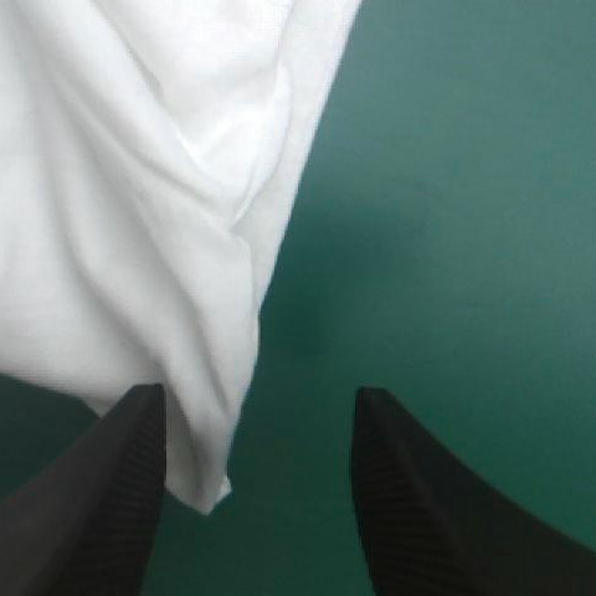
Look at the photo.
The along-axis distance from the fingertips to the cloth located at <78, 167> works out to 2.3 centimetres.
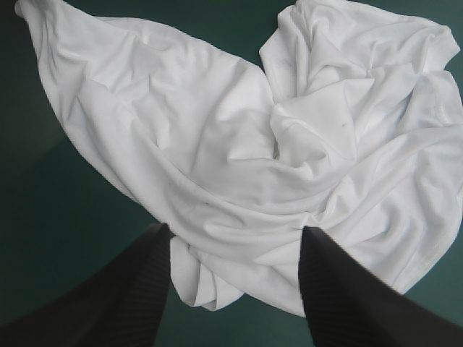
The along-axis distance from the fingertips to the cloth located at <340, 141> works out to 25.0 centimetres.
